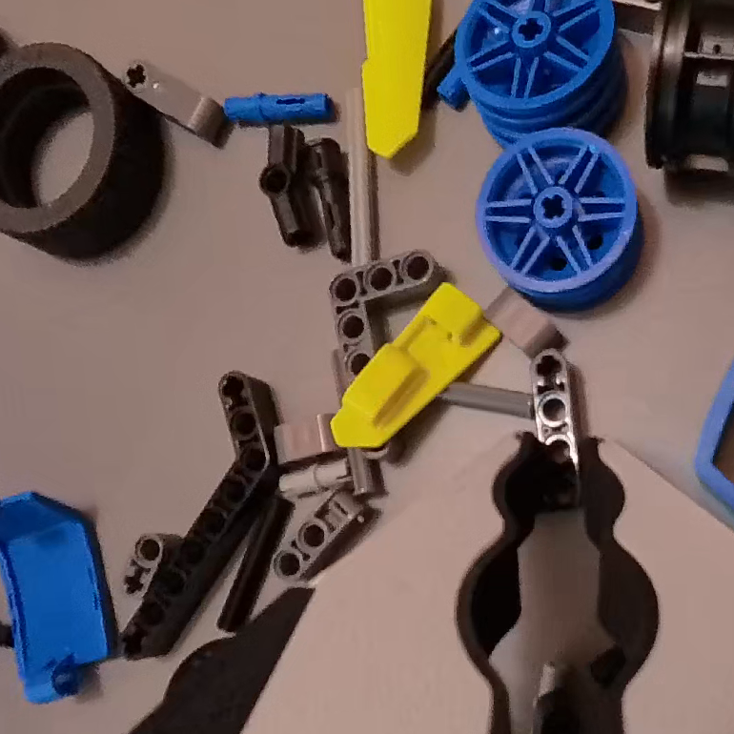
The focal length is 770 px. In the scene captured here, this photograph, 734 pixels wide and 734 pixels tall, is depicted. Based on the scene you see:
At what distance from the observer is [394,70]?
177mm

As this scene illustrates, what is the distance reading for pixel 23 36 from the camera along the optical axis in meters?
0.23

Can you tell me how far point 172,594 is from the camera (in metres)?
0.17

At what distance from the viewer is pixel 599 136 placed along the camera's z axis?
0.15 meters

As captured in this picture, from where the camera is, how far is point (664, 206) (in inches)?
5.99

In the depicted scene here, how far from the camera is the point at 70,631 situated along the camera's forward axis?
0.19 metres
